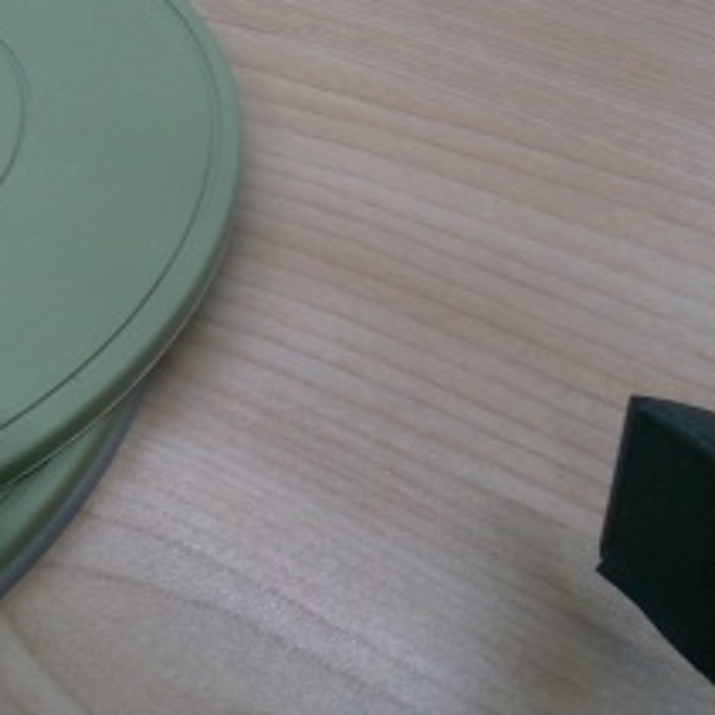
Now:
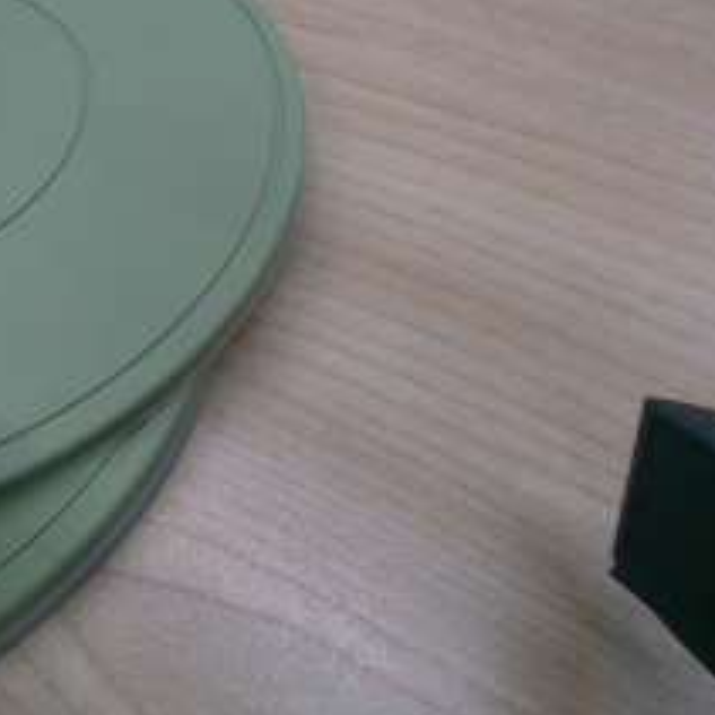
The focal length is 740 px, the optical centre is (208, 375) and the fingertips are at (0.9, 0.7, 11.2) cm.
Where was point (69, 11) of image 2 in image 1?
[7, 16]
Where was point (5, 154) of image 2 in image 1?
out of view
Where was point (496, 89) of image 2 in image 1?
[433, 84]
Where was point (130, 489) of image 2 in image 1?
[65, 482]
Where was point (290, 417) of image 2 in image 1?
[225, 409]
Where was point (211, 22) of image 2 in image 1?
[146, 23]
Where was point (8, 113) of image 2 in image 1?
out of view
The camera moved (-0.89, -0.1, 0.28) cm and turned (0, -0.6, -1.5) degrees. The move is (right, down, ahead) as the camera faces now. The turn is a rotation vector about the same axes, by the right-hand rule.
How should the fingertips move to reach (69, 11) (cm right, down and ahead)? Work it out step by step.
Match in image 1: (7, 16)
Lens distortion: small
With the camera's turn undone = (7, 16) rotated by (0, 0.6, 1.5) degrees = (25, 12)
Shift in x = 25 − 69 = -44 px
Pixels from centre = 25 − 208 = -183 px
Depth = (focal length × move right − pixels from centre × move ahead) ÷ shift = (740 × (-0.89) − (-183) × 0.28) ÷ (-44) = (-658.6 − (-51.24)) ÷ (-44) = -607.36 ÷ (-44) = 13.8 cm
Right of the camera = (x − centre x) × depth ÷ focal length = (69 − 208) × 13.8 ÷ 740 = -2.6 cm
Down from the camera = (y − centre y) × depth ÷ focal length = (11 − 375) × 13.8 ÷ 740 = -6.8 cm
Offset = (right, down, depth) − fingertips = (-2.6, -6.8, 13.8) − (0.9, 0.7, 11.2) = (-3.5, -7.5, 2.6) cm
Would closing now pinch that exact spot? no
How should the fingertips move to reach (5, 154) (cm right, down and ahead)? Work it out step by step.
Match in image 1: out of view, so can't triangulate
Estimated depth ≈ 11.5 cm
Right of the camera = (x − centre x) × depth ÷ focal length = (5 − 208) × 11.5 ÷ 740 = -3.2 cm
Down from the camera = (y − centre y) × depth ÷ focal length = (154 − 375) × 11.5 ÷ 740 = -3.4 cm
Offset = (right, down, depth) − fingertips = (-3.2, -3.4, 11.5) − (0.9, 0.7, 11.2) = (-4.1, -4.1, 0.3) cm
Would closing now pinch that exact spot? no
